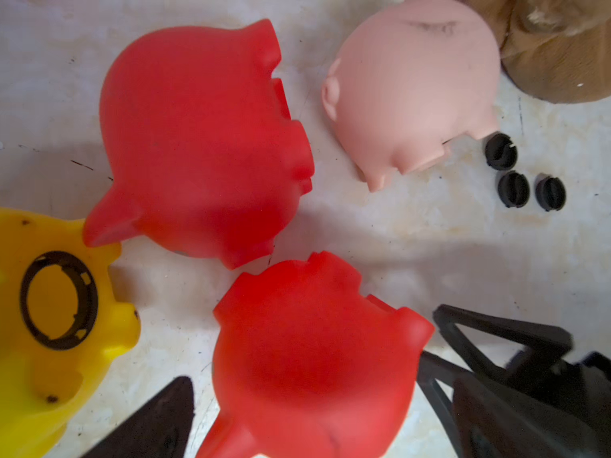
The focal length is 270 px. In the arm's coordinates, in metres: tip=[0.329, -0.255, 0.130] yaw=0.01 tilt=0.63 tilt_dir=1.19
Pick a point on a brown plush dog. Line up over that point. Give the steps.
Brown plush dog: at (579, 49)
Where the gripper would land: (305, 367)
Offset right in the image ≈ 0.233 m
Offset up in the image ≈ 0.207 m
Image right, in the arm's axes = (cos(yaw), sin(yaw)) = (cos(0.01), sin(0.01)) = (1.000, 0.010)
Image up, in the arm's axes = (-sin(yaw), cos(yaw)) = (-0.010, 1.000)
Move = offset right × image right + offset up × image up = 0.233 × (1.000, 0.010) + 0.207 × (-0.010, 1.000) = (0.231, 0.209) m
Target = tip + move = (0.329, -0.255) + (0.231, 0.209) = (0.560, -0.046) m
Distance to move = √(0.231² + 0.209²) = 0.312 m
Lined up already (within 0.02 m)? 0.312 ≥ 0.02, so no
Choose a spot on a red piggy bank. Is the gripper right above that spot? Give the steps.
Red piggy bank: at (209, 151)
Where the gripper would land: (305, 367)
Offset right in the image ≈ -0.042 m
Offset up in the image ≈ 0.086 m
Image right, in the arm's axes = (cos(yaw), sin(yaw)) = (cos(0.01), sin(0.01)) = (1.000, 0.010)
Image up, in the arm's axes = (-sin(yaw), cos(yaw)) = (-0.010, 1.000)
Move = offset right × image right + offset up × image up = -0.042 × (1.000, 0.010) + 0.086 × (-0.010, 1.000) = (-0.043, 0.086) m
Target = tip + move = (0.329, -0.255) + (-0.043, 0.086) = (0.286, -0.169) m
Distance to move = √((-0.043)² + 0.086²) = 0.096 m
Lined up (within 0.02 m)? 0.096 ≥ 0.02, so no
